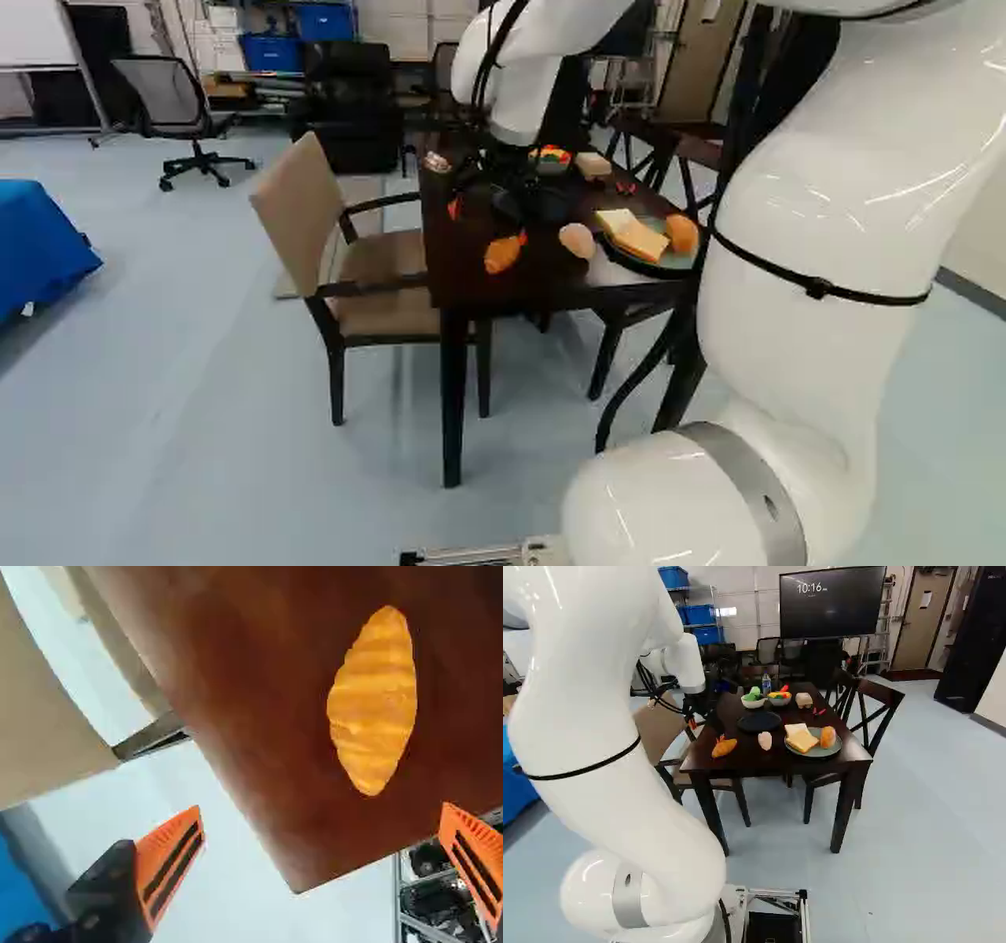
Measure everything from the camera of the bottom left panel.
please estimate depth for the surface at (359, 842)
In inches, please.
It's 10.6 in away.
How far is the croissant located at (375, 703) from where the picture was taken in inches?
I'd say 7.8 in.
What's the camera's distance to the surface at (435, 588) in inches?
7.9 in or so.
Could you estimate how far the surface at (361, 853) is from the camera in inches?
I'd estimate 10.7 in.
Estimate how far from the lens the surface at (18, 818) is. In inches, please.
Close to 69.9 in.
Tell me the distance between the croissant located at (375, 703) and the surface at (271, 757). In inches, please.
4.8 in or so.
